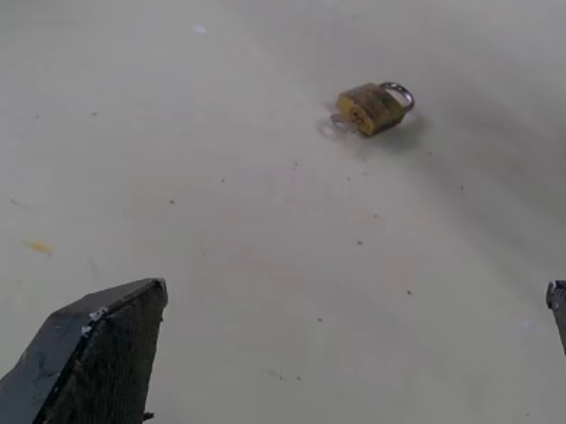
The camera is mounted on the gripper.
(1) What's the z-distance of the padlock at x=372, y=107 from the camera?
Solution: ~245 millimeters
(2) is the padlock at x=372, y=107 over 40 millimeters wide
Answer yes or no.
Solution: no
